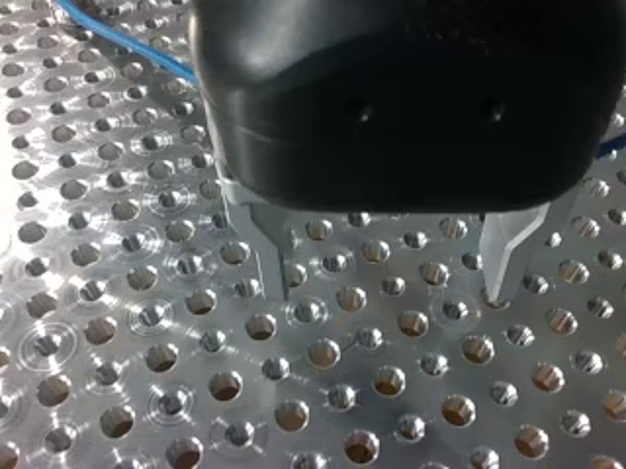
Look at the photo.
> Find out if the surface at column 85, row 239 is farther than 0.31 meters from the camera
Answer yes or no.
No.
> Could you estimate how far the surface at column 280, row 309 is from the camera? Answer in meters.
The surface at column 280, row 309 sits about 0.177 meters away.
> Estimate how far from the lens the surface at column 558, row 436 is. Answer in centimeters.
15.3 centimeters, roughly.
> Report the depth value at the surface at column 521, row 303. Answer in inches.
Close to 7.0 inches.
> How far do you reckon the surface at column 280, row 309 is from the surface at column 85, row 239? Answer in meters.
Looks like 0.067 meters.
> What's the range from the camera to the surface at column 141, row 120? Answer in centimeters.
Around 22.7 centimeters.
